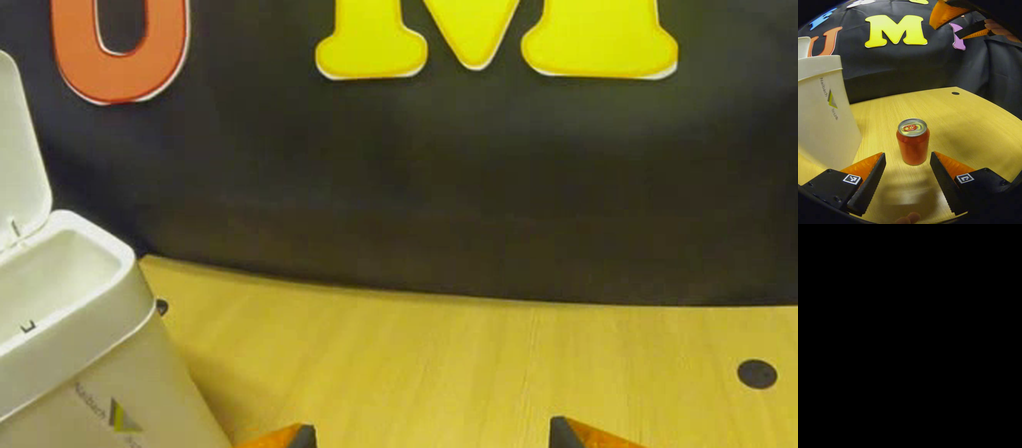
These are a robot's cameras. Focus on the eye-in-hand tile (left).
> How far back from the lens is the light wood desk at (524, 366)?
Around 53 centimetres.
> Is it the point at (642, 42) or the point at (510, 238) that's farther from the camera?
The point at (510, 238).
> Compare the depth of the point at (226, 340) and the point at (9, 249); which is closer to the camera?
The point at (9, 249).
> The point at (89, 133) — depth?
Around 61 centimetres.
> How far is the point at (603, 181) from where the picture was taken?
Around 48 centimetres.
